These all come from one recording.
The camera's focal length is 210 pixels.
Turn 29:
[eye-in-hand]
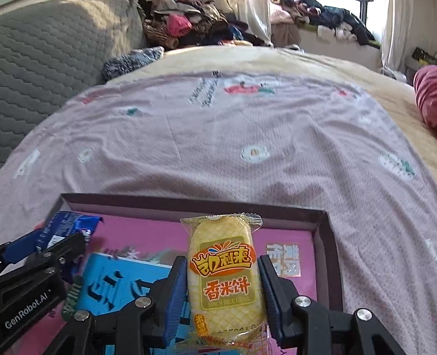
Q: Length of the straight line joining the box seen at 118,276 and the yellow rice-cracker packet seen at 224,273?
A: They're about 12.7 cm apart.
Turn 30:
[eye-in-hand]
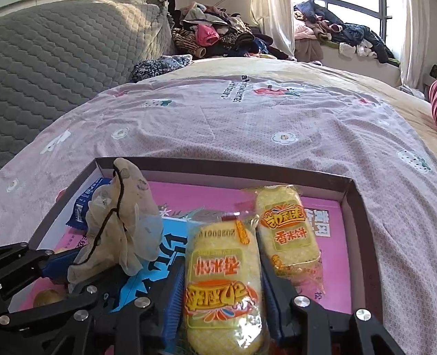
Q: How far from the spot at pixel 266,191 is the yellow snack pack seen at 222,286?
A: Somewhere around 10.6 cm.
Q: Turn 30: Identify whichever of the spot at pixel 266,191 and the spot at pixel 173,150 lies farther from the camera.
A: The more distant is the spot at pixel 173,150.
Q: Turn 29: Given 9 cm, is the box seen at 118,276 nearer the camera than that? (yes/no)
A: No.
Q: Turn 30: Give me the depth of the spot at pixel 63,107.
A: That's 60.6 cm.
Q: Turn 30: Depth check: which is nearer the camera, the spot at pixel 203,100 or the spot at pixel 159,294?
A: The spot at pixel 159,294 is nearer the lens.
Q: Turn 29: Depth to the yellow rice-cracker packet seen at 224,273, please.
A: I'd say 10.0 cm.
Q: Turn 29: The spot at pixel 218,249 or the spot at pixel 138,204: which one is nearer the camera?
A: The spot at pixel 218,249 is nearer.
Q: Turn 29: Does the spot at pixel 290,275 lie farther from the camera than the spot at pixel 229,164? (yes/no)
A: No.
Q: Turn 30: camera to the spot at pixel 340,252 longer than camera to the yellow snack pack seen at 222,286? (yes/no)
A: Yes.
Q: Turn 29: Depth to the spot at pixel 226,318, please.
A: Roughly 8.1 cm from the viewpoint.
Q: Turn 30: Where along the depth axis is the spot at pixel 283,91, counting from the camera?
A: Roughly 47.6 cm.
